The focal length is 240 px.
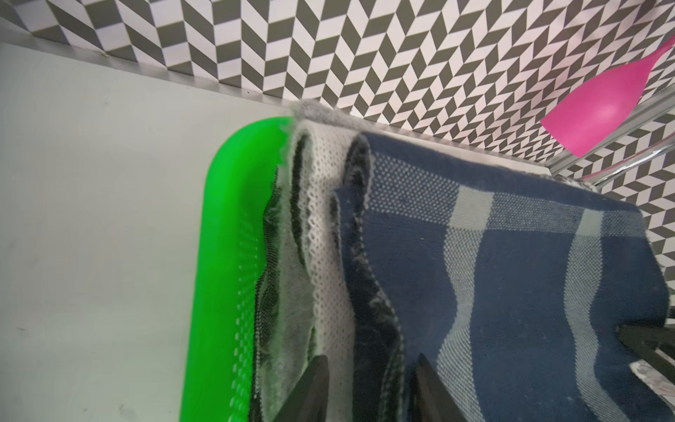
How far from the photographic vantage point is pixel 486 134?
484mm

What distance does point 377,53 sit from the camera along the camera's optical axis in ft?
0.983

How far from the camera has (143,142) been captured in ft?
0.766

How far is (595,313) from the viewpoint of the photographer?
0.184 m

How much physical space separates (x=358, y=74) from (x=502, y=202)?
0.267m

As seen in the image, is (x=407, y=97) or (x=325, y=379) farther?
(x=407, y=97)

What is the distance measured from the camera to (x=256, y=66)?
0.948ft

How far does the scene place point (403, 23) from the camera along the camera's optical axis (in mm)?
273

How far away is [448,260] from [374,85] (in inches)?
11.85

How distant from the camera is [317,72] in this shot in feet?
1.015

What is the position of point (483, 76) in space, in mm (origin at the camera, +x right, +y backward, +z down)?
(212, -359, -198)

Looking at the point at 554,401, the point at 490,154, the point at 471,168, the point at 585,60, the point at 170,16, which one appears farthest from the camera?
the point at 490,154

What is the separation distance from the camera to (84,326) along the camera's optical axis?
0.167 meters

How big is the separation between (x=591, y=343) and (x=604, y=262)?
0.060m

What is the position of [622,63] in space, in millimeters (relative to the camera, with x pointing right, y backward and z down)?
(445, -378, -230)

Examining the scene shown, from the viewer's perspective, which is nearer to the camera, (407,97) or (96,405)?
(96,405)

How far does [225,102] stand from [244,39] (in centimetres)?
7.1

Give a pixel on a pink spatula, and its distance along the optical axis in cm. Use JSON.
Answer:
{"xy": [602, 109], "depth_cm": 33.4}
